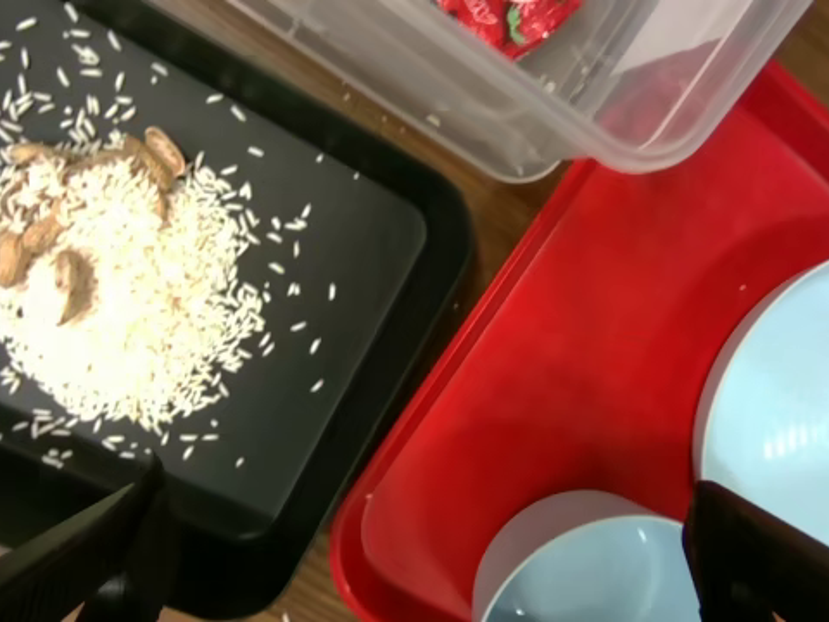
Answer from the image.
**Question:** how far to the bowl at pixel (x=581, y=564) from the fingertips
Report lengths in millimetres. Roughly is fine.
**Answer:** about 212 millimetres

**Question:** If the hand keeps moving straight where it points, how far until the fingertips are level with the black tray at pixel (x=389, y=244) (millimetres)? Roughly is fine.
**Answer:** about 152 millimetres

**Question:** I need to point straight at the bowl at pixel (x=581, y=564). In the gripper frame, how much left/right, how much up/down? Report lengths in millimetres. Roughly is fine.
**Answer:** 74 millimetres right and 158 millimetres down

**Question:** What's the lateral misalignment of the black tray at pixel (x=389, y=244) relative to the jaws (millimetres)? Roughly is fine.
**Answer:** 17 millimetres left

